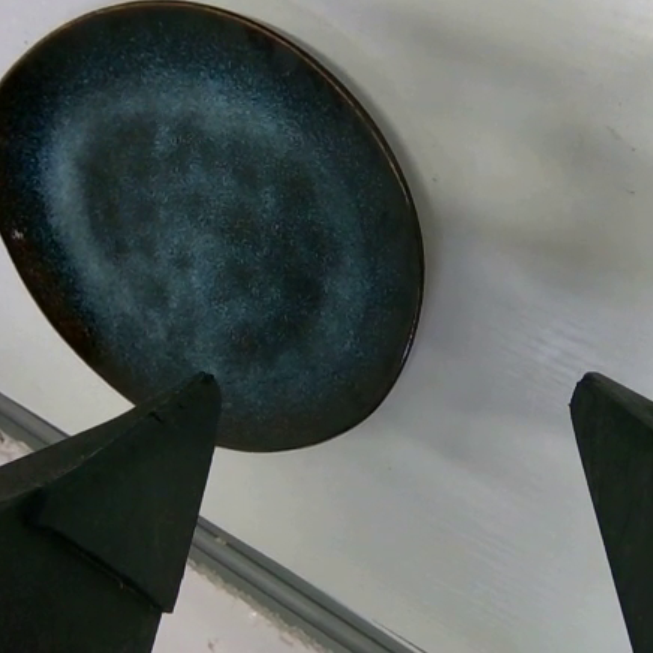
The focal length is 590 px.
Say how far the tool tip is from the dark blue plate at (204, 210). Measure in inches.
4.7in
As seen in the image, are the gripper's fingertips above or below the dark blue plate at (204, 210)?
below
